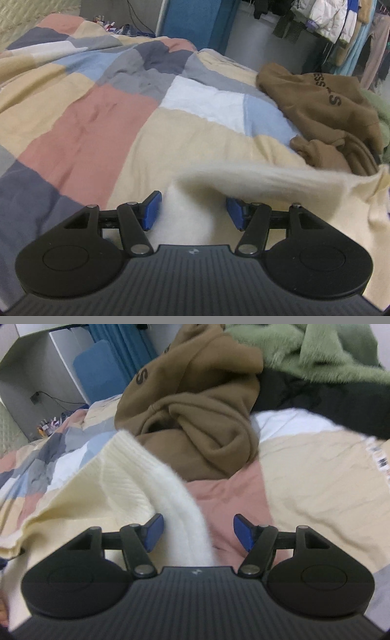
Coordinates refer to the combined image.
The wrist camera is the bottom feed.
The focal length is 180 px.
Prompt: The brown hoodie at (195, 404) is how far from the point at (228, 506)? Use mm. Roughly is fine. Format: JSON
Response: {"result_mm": 170}

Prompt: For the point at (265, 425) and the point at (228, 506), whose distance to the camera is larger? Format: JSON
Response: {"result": "point at (265, 425)"}

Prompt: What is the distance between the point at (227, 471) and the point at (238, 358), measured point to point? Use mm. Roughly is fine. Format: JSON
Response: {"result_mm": 231}

